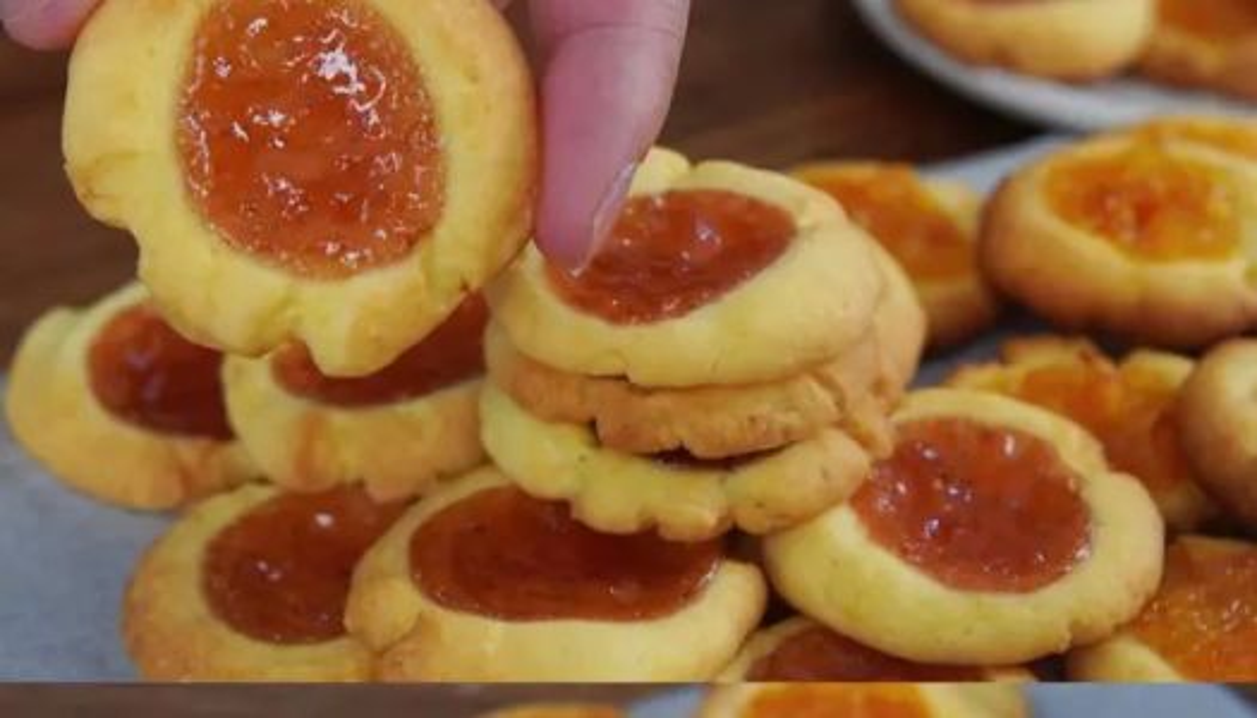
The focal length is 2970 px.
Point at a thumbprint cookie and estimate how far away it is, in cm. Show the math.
Position in the image: (544, 594)
Edges: (357, 580), (760, 613)
Size in the image = √((760 - 357)² + (613 - 580)²) = 404 px
Real size ≈ 5.2 cm
Distance from the camera = focal length · real size / size in the image = 2970 · 5.2 / 404 = 38.2 cm
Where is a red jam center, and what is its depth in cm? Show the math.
Position in the image: (551, 563)
Edges: (410, 546), (707, 582)
Size in the image = √((707 - 410)² + (582 - 546)²) = 299 px
Real size ≈ 3.9 cm
Distance from the camera = focal length · real size / size in the image = 2970 · 3.9 / 299 = 38.7 cm
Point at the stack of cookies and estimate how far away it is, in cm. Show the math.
Position in the image: (702, 357)
Edges: (482, 429), (908, 290)
Size in the image = √((908 - 482)² + (429 - 290)²) = 448 px
Real size ≈ 5.7 cm
Distance from the camera = focal length · real size / size in the image = 2970 · 5.7 / 448 = 37.8 cm
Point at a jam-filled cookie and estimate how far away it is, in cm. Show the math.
Position in the image: (736, 408)
Edges: (520, 403), (913, 374)
Size in the image = √((913 - 520)² + (403 - 374)²) = 394 px
Real size ≈ 5.0 cm
Distance from the camera = focal length · real size / size in the image = 2970 · 5.0 / 394 = 37.7 cm
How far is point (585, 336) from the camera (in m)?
0.371
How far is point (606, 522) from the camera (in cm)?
37.8
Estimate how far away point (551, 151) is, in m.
0.342
